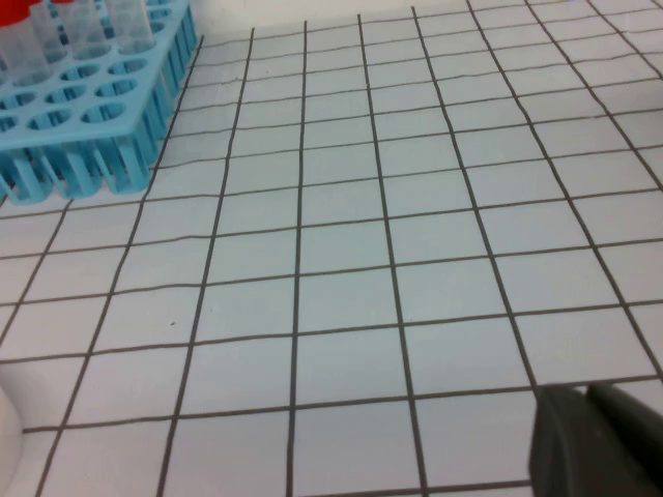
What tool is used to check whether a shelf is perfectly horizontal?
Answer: a spirit level
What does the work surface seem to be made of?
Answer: It seems to be made of white tiles with dark lines between them.
how about the spot at column 594, row 194, is it farther than 6.2 inches from the camera
Return a boolean.
Answer: true
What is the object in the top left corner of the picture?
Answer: a blue tube rack
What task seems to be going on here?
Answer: It looks like a lab-style task of handling capped tubes.
